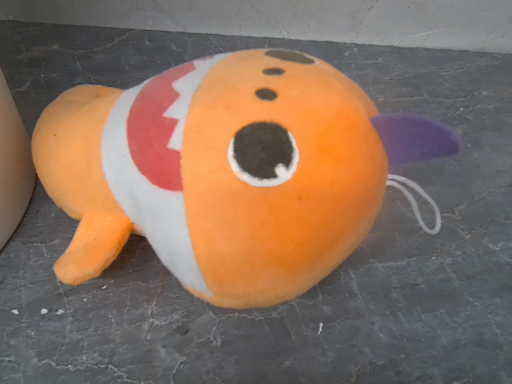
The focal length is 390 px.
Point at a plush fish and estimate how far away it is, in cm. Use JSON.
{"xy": [240, 172], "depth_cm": 13.5}
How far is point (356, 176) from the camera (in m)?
0.145
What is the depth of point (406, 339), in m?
0.195
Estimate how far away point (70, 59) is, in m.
0.338
